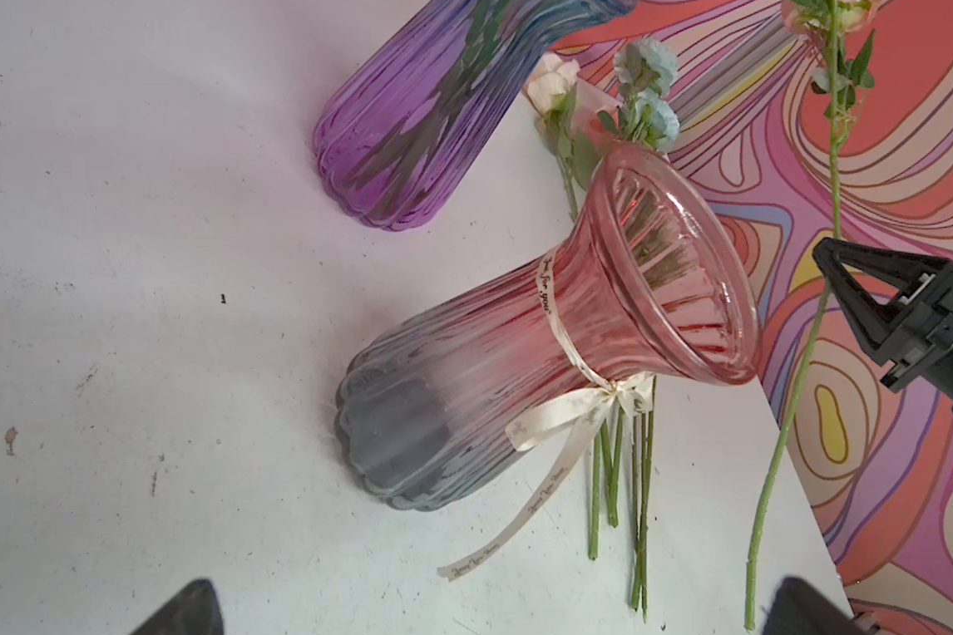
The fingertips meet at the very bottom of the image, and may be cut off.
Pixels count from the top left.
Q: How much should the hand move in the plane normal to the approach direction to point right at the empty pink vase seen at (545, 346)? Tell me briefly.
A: It's 23 millimetres right and 31 millimetres down.
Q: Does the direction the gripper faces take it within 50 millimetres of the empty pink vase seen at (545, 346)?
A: Yes
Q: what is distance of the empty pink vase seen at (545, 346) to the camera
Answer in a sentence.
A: From the lens, the empty pink vase seen at (545, 346) is about 228 millimetres away.
